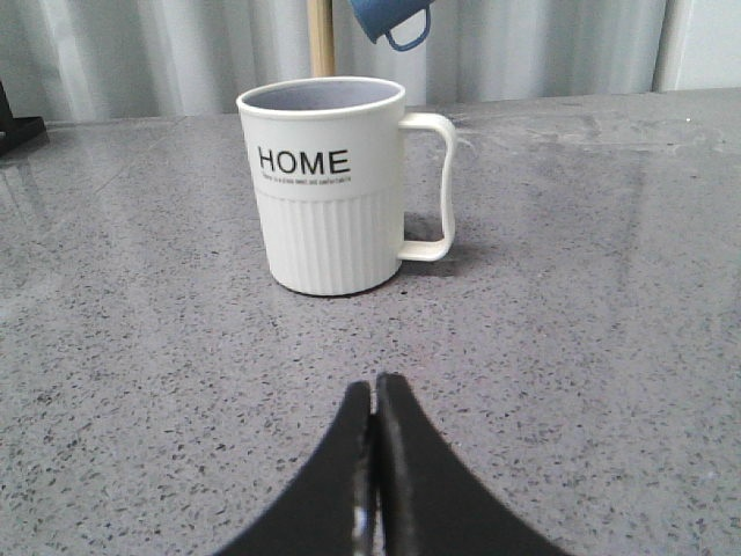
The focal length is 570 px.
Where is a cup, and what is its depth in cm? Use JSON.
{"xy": [322, 136], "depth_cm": 24.0}
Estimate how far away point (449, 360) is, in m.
0.239
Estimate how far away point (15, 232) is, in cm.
38.8
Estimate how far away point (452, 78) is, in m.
0.653
